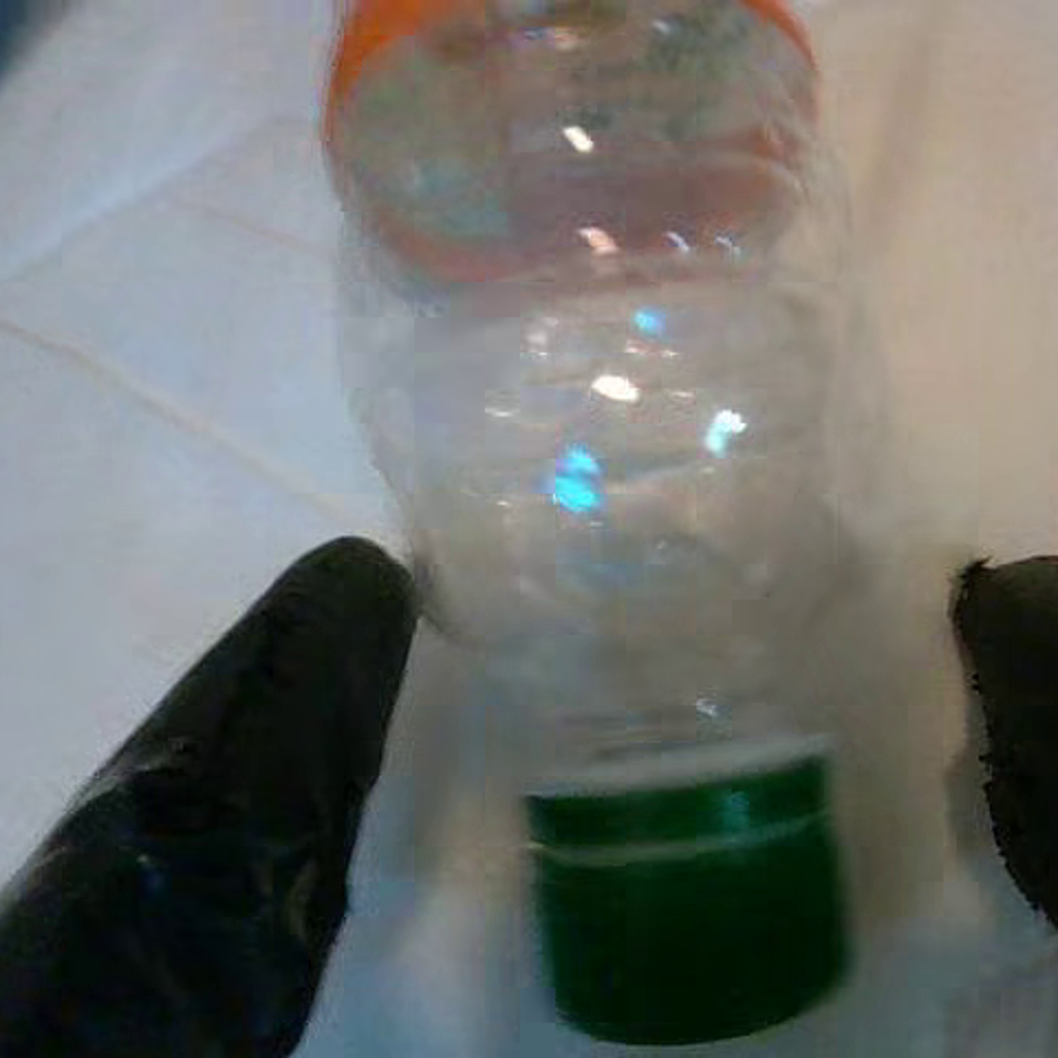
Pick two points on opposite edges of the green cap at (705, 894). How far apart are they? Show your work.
True span ≈ 3.1 cm
Edge pixels: (536, 918), (844, 876)
Span in the image = sqrt((844 - 536)^2 + (918 - 876)^2) = 311 px
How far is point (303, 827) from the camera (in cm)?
7.0
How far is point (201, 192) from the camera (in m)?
0.14
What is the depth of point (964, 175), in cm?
12.1
